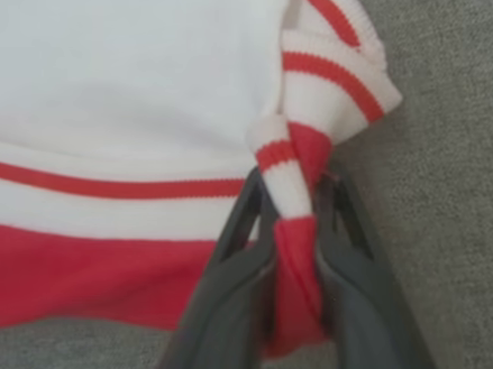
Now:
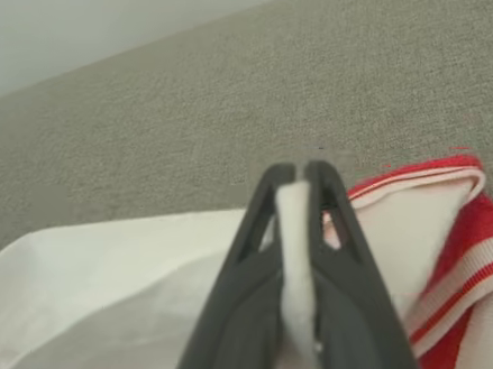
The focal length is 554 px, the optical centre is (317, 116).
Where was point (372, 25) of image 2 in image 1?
out of view
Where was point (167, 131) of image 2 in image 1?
out of view
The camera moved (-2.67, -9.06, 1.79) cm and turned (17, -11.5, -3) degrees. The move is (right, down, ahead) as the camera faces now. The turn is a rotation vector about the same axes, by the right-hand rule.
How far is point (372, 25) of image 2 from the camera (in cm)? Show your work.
Same point in image 1: out of view, so can't triangulate
Depth by eye ≈ 30.3 cm
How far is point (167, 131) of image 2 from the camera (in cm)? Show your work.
Same point in image 1: out of view, so can't triangulate
Depth by eye ≈ 29.7 cm
